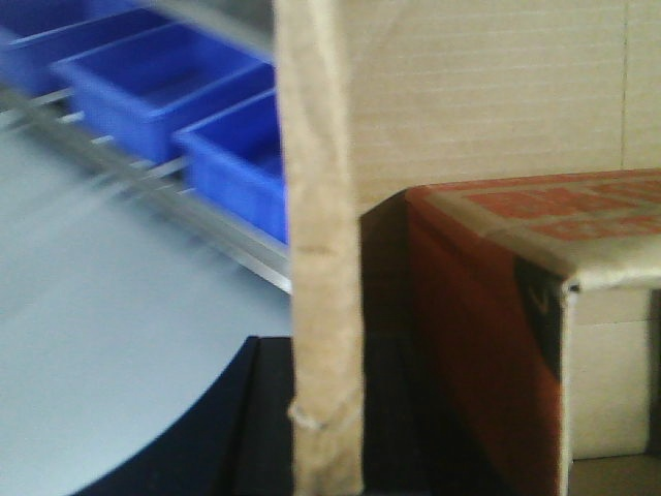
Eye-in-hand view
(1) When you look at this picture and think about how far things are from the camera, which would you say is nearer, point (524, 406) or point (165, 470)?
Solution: Point (165, 470) is the nearer one.
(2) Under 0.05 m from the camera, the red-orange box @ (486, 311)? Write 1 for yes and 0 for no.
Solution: 0
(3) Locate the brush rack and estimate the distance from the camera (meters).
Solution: I can't find the brush rack in this picture.
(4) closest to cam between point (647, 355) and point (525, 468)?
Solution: That's point (525, 468).
